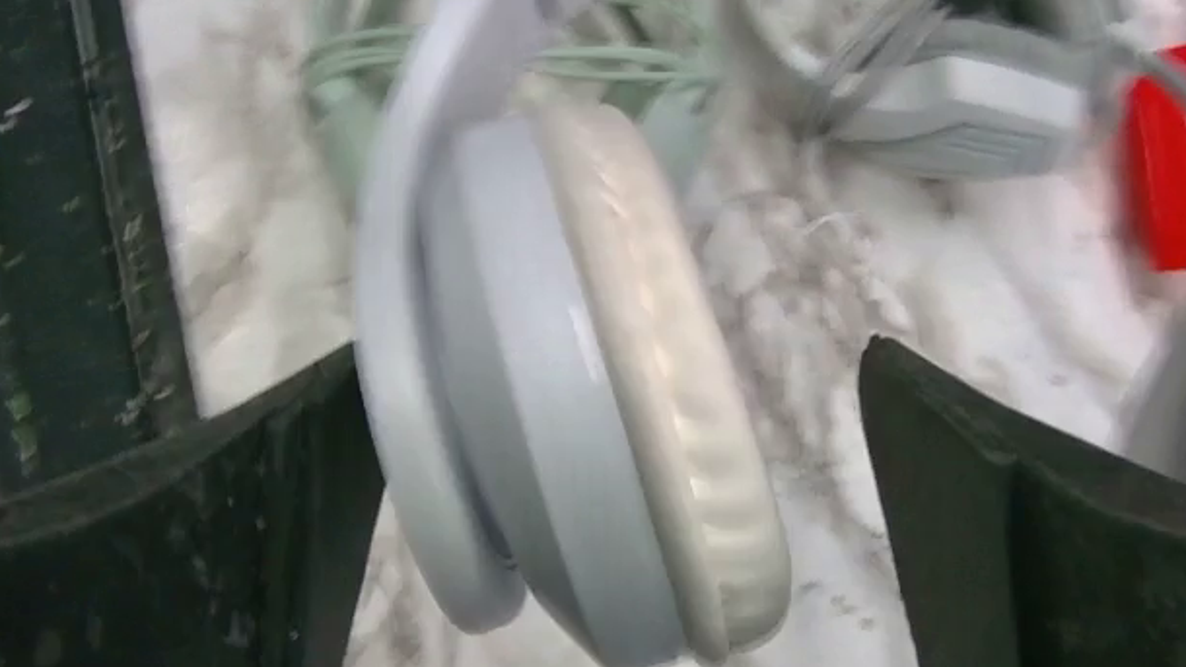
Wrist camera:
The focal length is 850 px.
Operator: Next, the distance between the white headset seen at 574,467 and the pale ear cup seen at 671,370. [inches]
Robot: 0.7 inches
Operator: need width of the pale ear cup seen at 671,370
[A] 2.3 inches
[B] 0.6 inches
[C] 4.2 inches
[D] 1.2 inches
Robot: [B] 0.6 inches
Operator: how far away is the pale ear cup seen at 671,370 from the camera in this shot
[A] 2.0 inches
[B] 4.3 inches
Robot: [B] 4.3 inches
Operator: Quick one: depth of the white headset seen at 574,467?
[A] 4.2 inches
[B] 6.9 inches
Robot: [A] 4.2 inches
